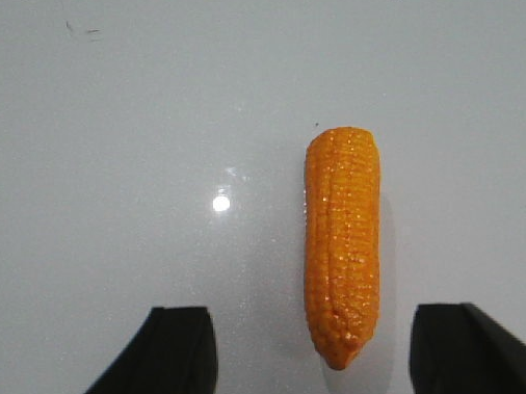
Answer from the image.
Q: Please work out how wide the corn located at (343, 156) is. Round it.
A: 4 cm.
